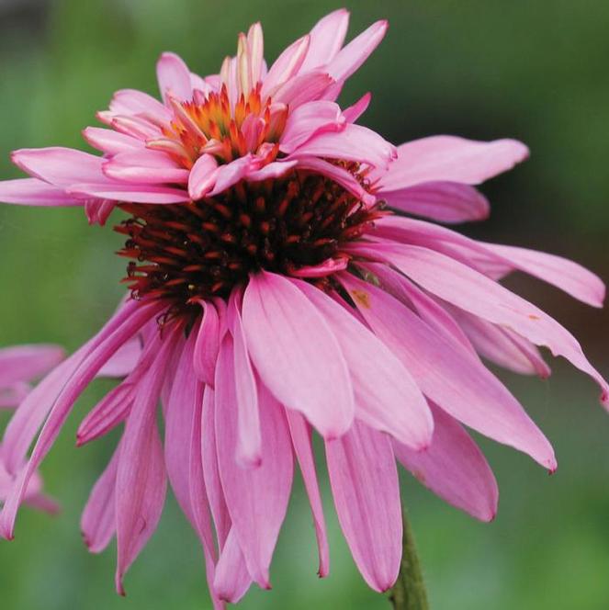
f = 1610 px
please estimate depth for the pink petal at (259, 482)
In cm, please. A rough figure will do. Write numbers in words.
twenty centimetres
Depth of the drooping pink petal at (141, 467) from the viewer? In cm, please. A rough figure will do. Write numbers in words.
twenty-two centimetres
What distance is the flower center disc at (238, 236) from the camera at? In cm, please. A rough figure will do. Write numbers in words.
twenty-two centimetres
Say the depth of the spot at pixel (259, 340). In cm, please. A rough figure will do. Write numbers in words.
twenty centimetres
